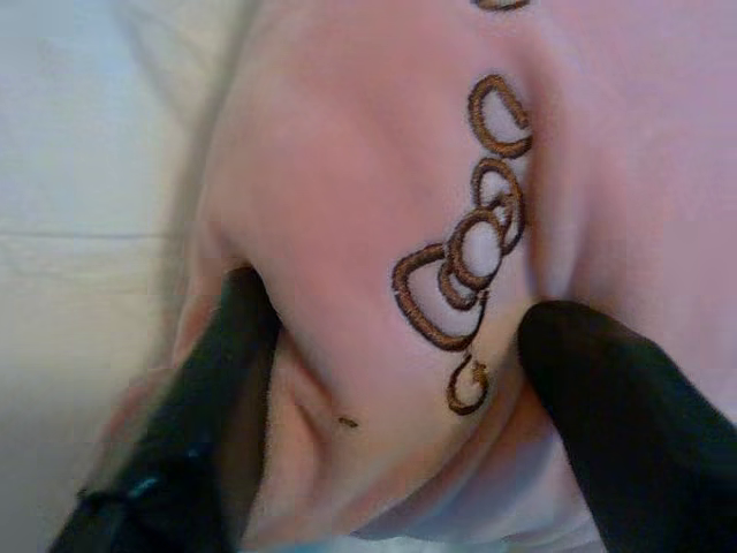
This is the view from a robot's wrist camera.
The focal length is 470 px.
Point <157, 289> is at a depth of 13cm.
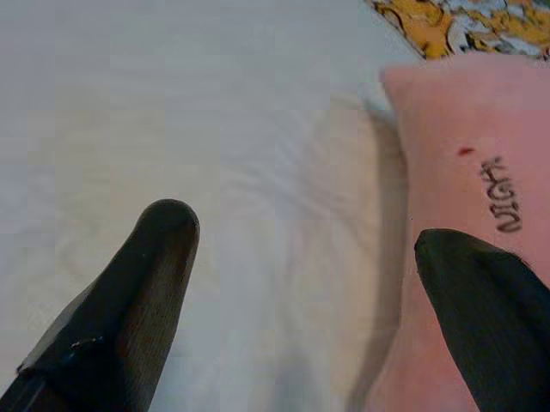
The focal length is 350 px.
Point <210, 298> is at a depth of 25cm.
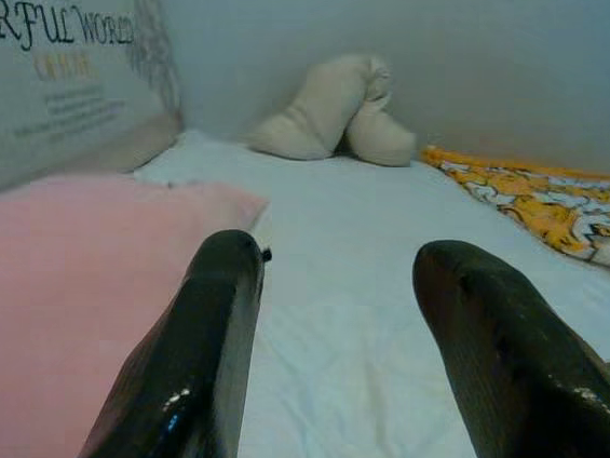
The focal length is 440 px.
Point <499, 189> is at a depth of 112cm.
